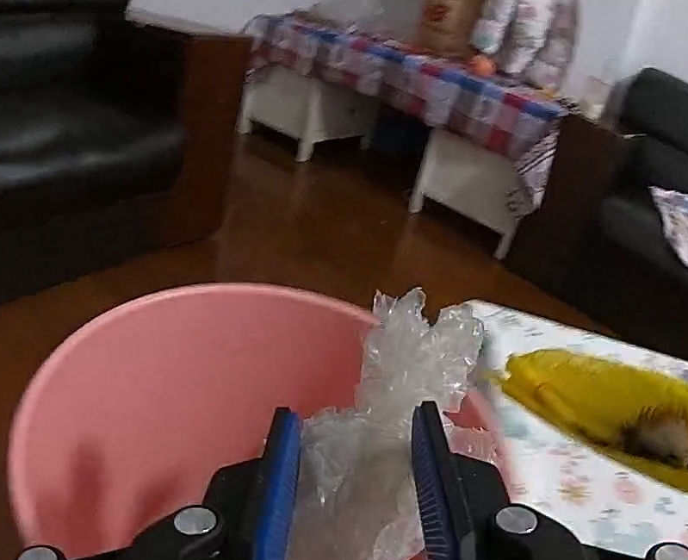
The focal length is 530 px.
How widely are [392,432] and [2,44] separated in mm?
1363

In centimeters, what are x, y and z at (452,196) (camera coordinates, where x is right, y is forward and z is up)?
(36.5, 175.1, 28.0)

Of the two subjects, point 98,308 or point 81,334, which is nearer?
point 81,334

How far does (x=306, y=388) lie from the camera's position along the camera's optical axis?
32.4cm

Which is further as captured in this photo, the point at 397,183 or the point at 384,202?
the point at 397,183

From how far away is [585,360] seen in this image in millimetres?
172

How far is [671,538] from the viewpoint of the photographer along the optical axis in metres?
0.247

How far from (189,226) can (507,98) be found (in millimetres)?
980

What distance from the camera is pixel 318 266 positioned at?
4.590 feet

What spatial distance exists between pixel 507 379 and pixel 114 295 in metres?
1.041

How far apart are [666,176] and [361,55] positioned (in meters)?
1.136

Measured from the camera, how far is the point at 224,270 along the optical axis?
126.8 centimetres

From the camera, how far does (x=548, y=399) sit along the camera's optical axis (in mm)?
173

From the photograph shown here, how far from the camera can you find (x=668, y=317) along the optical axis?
1291 millimetres

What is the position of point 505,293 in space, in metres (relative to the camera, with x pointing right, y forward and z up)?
(0.471, 1.509, -0.039)

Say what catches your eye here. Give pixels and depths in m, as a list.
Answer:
- pink bin (147, 372): 0.276 m

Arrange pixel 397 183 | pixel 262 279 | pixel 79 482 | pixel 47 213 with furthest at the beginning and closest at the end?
pixel 397 183 > pixel 262 279 > pixel 47 213 > pixel 79 482

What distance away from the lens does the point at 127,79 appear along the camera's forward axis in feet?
3.813
